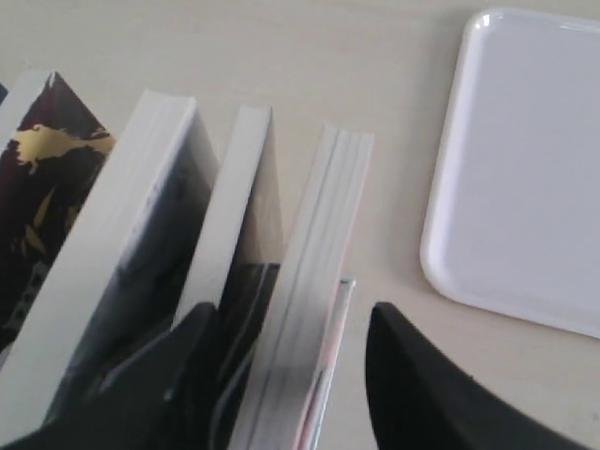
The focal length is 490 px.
How much more remote from the camera is the point at (167, 75) than the point at (170, 106)? (in cm)
About 26.8 cm
Determine whether the point at (314, 278) is located at a distance greater than 30 cm from the camera.
No
how far away is the point at (146, 321) from the camera in this shot
(in cm)
About 17.2 cm
How far is the point at (592, 136) from the point at (496, 228)? (in cm)
About 10.9 cm
How far away from the viewer does the point at (592, 136) sit? (in cm)
About 37.2 cm
What is the distance between the camera and the point at (496, 228)? (in cm)
About 35.2 cm
Say the depth of the point at (540, 67). (in cm)
About 39.7 cm
